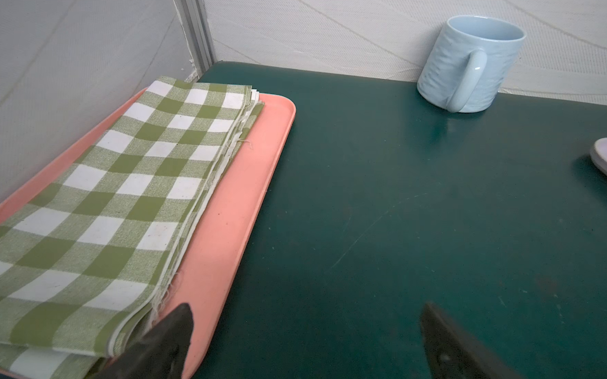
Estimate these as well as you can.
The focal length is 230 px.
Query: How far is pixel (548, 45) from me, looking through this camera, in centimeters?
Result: Pixel (548, 45) sits about 31 cm away.
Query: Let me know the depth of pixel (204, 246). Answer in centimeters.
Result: That's 19 cm.
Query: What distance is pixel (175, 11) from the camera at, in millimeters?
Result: That's 371 mm.
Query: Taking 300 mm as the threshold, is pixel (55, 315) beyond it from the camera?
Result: Nope.
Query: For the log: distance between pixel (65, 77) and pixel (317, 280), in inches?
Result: It's about 13 in.
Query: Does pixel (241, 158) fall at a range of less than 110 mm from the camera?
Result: Nope.
